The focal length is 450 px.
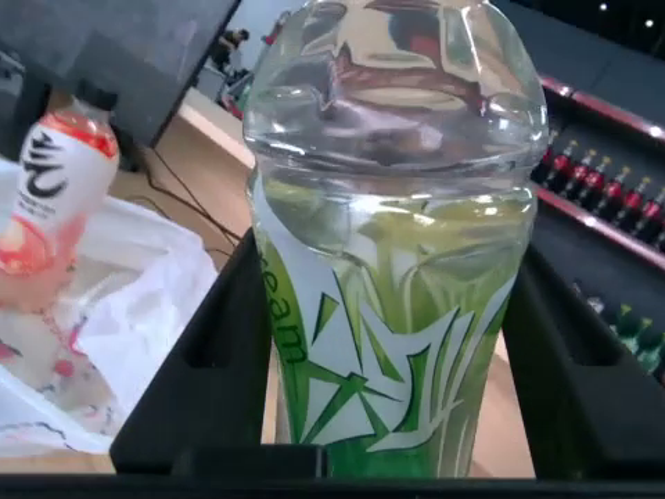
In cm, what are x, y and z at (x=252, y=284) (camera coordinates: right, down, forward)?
(-1.7, 0.8, 9.9)

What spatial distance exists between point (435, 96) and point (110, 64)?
0.704m

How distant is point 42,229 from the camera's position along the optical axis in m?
0.369

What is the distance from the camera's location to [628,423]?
0.067m

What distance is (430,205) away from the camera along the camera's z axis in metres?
0.080

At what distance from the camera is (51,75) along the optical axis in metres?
0.676

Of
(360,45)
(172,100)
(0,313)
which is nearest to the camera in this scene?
(360,45)

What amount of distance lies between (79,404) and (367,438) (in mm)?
303

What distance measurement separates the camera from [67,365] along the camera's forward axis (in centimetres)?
36.0

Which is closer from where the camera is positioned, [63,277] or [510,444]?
[63,277]

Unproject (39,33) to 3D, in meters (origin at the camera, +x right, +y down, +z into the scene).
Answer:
(-0.433, -0.320, 0.684)

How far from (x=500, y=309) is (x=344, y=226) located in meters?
0.041

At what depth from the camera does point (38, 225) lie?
0.367 metres

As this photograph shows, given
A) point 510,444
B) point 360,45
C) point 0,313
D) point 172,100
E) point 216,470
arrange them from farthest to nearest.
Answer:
point 172,100 → point 510,444 → point 0,313 → point 360,45 → point 216,470

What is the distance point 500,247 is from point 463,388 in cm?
3.2

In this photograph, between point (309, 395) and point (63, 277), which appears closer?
point (309, 395)

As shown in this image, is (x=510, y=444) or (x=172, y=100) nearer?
(x=510, y=444)

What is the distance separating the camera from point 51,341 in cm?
38.1

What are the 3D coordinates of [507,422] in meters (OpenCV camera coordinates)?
(0.205, 0.202, 0.514)

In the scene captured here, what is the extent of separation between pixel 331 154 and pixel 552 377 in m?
0.058

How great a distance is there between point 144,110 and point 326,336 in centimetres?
64.1

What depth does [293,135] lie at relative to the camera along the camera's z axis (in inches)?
3.28

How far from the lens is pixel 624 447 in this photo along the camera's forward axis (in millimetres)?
64
